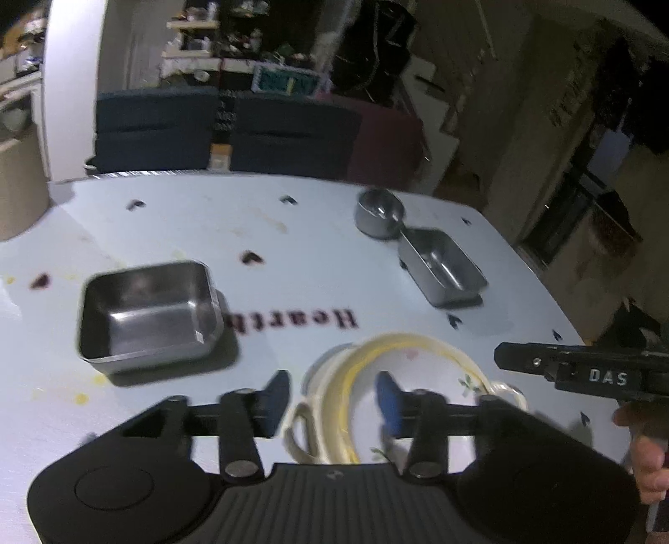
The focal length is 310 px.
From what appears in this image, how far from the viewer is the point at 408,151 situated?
1.909 meters

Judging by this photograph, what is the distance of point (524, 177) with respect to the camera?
2166 millimetres

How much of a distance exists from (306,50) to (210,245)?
2.071 meters

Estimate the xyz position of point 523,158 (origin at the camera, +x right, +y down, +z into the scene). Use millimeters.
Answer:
(1642, -1284, 2126)

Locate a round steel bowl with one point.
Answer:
(379, 214)

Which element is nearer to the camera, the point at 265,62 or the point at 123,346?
the point at 123,346

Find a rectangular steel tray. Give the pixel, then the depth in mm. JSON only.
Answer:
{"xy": [441, 264], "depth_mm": 490}

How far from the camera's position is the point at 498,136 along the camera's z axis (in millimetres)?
2246

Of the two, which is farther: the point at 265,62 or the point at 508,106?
the point at 508,106

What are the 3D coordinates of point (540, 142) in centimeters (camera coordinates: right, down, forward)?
(172.2, -137.1, 191.8)

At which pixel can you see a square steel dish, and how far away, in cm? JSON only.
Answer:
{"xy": [146, 310], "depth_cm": 28.6}

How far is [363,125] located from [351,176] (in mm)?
355

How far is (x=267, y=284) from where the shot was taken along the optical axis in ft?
1.183

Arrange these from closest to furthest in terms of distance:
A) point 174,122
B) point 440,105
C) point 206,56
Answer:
point 174,122 < point 206,56 < point 440,105

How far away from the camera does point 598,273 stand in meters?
1.634

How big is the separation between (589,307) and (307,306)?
2.324 metres

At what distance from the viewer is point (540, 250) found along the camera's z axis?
225.6 centimetres

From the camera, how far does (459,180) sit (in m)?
2.599

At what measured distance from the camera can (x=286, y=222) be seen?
45.8 centimetres

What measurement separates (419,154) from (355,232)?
1983 millimetres
